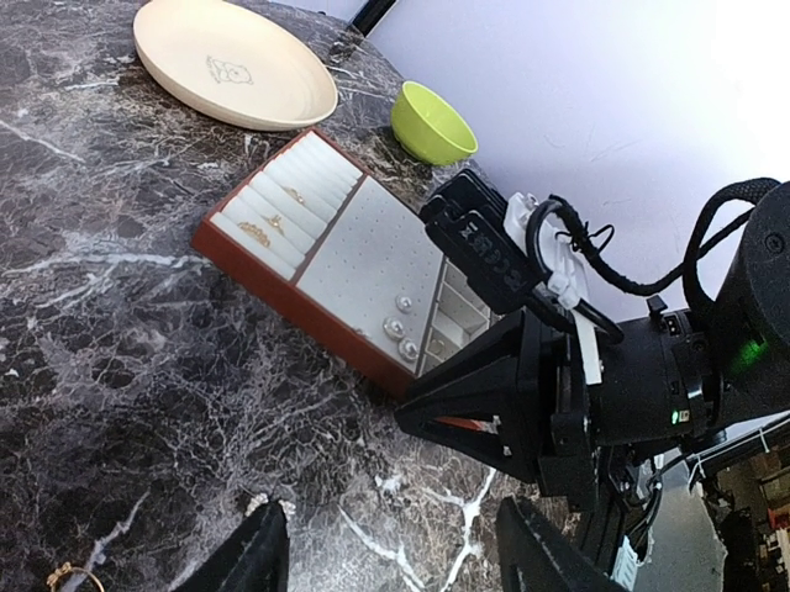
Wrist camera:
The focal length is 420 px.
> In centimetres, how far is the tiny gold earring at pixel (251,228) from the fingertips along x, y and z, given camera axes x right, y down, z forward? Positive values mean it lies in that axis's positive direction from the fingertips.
(-7.7, -9.3, 13.5)
